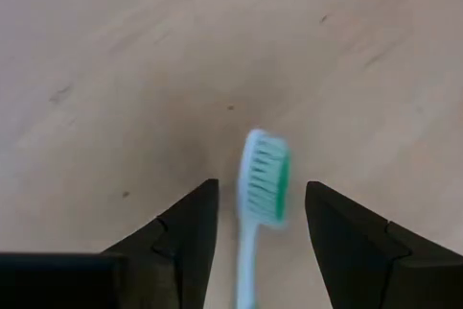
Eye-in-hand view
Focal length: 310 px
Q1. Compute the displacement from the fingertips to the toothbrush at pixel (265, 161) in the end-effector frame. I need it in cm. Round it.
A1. right by 0 centimeters, up by 1 centimeter, forward by 1 centimeter

